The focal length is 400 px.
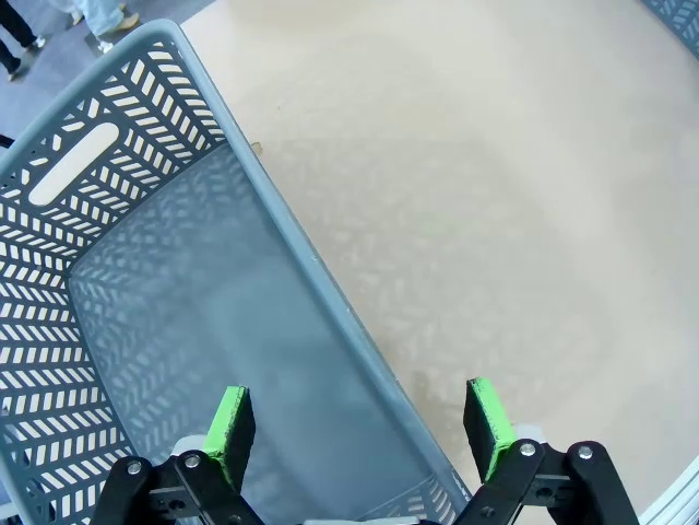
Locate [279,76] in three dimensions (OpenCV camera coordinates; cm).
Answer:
(-5.5, -15.2, 29.1)

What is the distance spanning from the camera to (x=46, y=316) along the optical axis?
9.53 inches

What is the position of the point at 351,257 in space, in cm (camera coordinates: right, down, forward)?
(0.3, -0.4, 25.8)

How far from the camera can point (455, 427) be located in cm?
23.0

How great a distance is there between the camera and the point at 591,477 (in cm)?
7.1

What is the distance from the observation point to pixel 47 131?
0.174 metres

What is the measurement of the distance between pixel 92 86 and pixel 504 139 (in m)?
0.268

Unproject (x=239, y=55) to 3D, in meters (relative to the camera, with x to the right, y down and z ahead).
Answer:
(-0.093, -0.181, 0.301)

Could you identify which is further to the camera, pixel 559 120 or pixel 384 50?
pixel 384 50

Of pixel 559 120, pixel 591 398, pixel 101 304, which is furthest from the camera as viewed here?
pixel 101 304

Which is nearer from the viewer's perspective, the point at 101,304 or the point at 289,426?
the point at 289,426

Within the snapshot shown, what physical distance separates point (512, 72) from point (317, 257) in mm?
242

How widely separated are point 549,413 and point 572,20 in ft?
1.077

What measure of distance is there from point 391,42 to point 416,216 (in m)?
0.150

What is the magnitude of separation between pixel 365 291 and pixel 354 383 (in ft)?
0.193

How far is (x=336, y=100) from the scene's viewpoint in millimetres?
279

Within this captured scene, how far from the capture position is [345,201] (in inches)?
10.42

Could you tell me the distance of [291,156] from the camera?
276 mm

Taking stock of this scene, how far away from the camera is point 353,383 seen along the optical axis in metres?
0.240

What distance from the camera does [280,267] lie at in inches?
10.21

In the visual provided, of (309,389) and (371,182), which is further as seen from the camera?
(371,182)

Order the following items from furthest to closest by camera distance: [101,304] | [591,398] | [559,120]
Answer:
[101,304] → [559,120] → [591,398]

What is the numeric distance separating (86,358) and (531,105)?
15.68 inches
